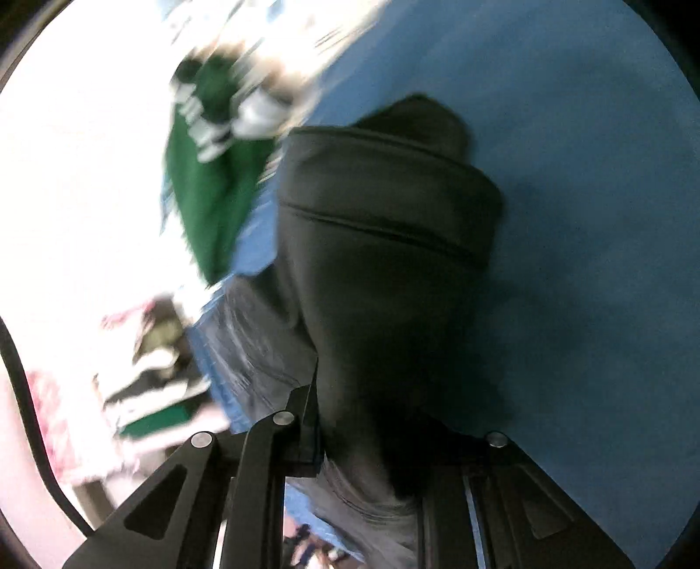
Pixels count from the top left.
distance from camera to the point at column 389, row 299?
(a) 0.09m (b) 0.04m
(a) 0.09m

distance from camera to the point at column 258, row 452?
(a) 0.06m (b) 0.04m
(a) 0.06m

distance from camera to the point at column 125, row 365?
(a) 1.39m (b) 0.81m (c) 0.47m (d) 2.39m
(a) 1.39m

distance from camera to the point at column 146, row 371?
(a) 1.45m (b) 0.91m
(a) 1.45m

distance from camera to the point at column 157, row 391?
(a) 1.44m (b) 2.12m
(a) 1.44m

distance from camera to the point at column 188, row 404?
(a) 5.89m (b) 3.09m (c) 11.24m (d) 1.62m
(d) 1.62m

Need depth of the point at column 302, row 454 from the camera.
(a) 0.03m (b) 0.07m (c) 0.05m
(b) 0.07m

The point at column 157, row 391 from the point at column 389, row 299, distance?
(a) 1.00m (b) 2.03m (c) 0.49m (d) 0.24m
(b) 2.03m

